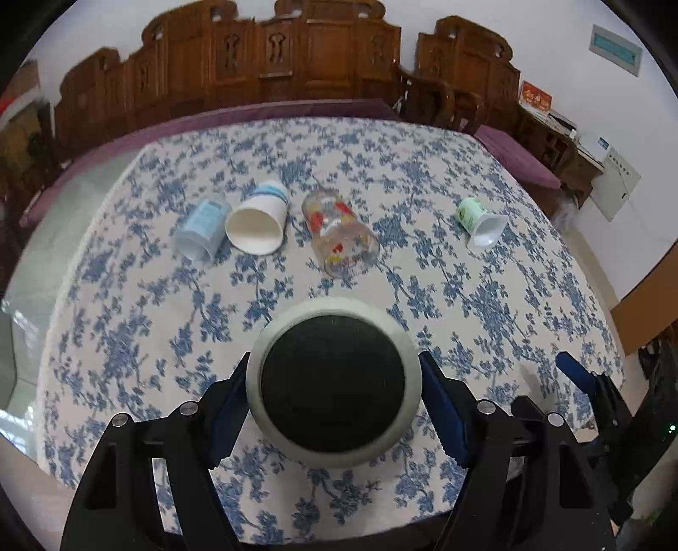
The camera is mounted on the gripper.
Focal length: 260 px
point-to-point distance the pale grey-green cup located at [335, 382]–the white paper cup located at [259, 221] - 0.24 m
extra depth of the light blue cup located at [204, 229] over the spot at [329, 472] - 0.08 m
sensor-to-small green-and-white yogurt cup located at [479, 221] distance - 0.32 m
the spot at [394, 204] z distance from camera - 0.39 m
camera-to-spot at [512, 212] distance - 0.43 m
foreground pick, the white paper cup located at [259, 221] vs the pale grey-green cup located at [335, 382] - the pale grey-green cup
